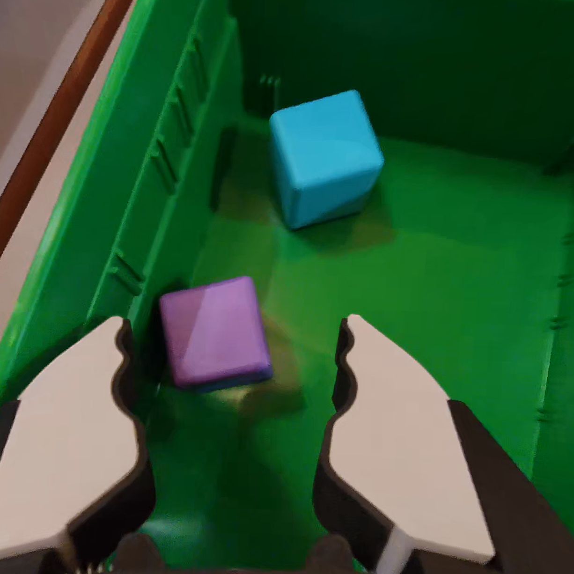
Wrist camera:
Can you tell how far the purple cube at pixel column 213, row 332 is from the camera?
approximately 0.152 m
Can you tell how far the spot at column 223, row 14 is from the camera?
approximately 0.185 m
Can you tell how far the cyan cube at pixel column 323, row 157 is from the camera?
approximately 0.182 m
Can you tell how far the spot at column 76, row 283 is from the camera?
approximately 0.112 m
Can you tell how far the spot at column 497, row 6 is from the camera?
approximately 0.174 m
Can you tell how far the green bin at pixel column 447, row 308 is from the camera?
approximately 0.206 m
